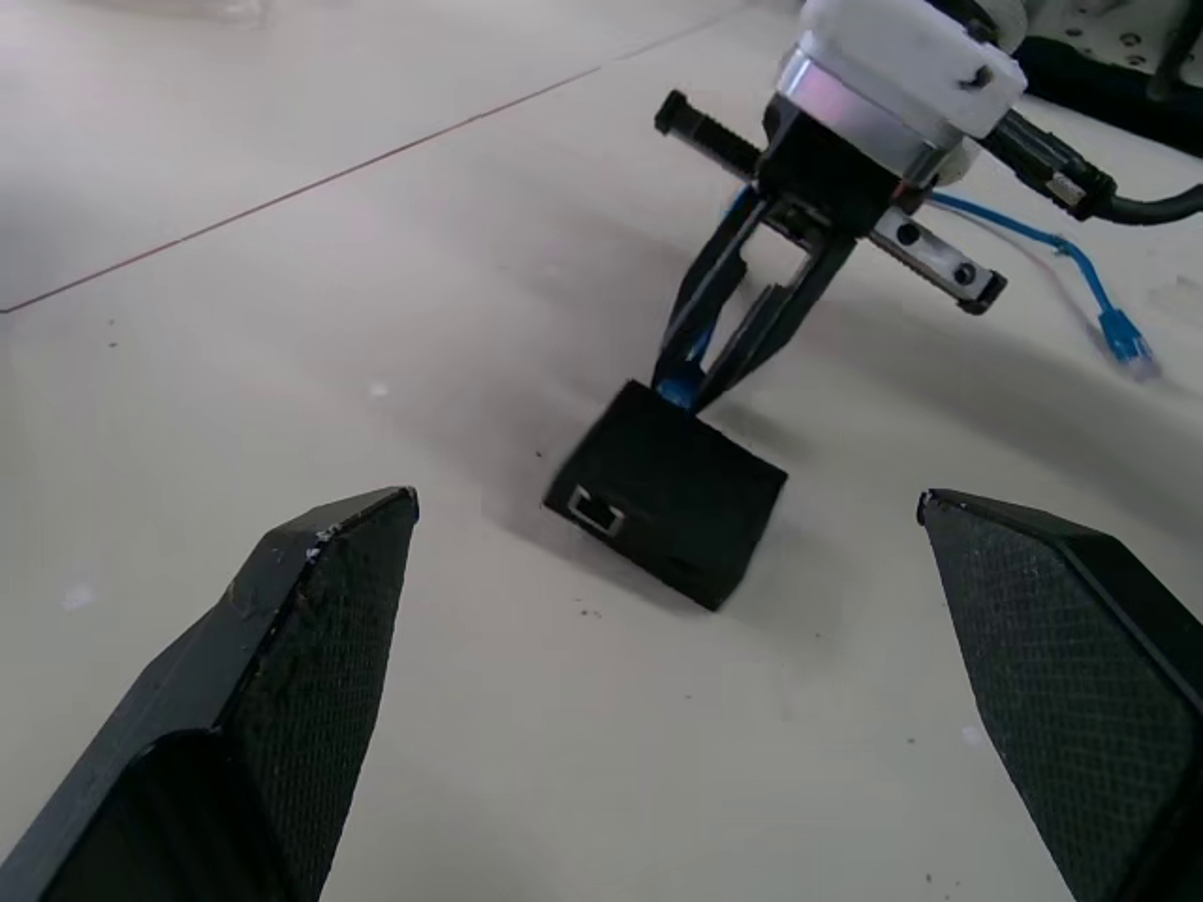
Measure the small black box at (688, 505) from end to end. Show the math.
True size ≈ 5.5 cm
Edge pixels: (583, 440), (754, 546)
Size in the image = sqrt((754 - 583)^2 + (546 - 440)^2) = 201 px
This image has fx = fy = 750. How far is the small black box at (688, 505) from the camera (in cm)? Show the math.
Distance = focal length * true size / size in the image = 750 * 5.5 / 201 = 20.5 cm
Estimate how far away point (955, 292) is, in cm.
21.2
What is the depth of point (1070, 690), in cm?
7.0
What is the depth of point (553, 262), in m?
0.294
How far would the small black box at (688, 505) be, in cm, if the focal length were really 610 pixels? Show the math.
Distance = focal length * true size / size in the image = 610 * 5.5 / 201 = 16.7 cm
